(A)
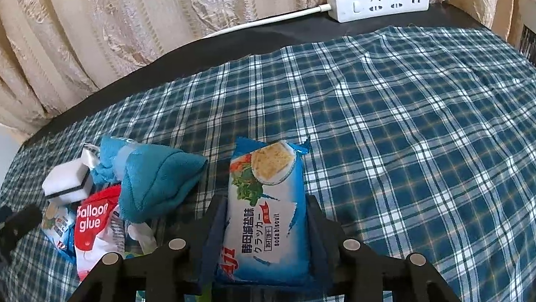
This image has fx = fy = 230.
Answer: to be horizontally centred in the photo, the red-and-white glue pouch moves right.
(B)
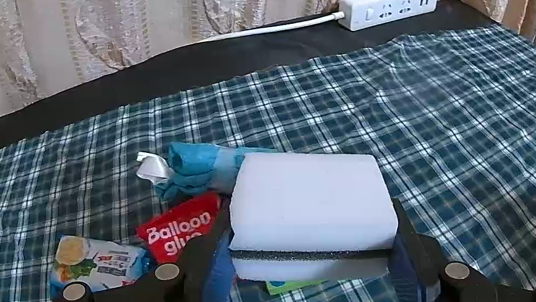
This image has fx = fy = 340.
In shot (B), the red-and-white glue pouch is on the left.
